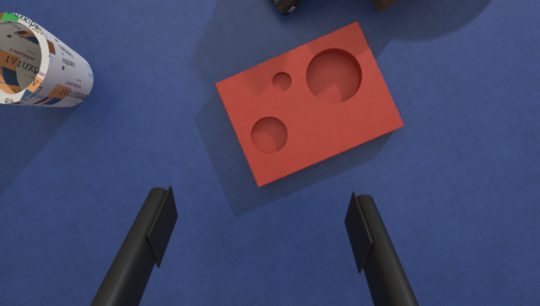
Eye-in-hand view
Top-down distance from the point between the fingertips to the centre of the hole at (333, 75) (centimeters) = 8.6
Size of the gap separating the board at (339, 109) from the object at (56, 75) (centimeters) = 8.8
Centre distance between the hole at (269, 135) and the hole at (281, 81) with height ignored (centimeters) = 3.5
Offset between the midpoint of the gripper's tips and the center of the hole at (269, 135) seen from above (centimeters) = 3.7
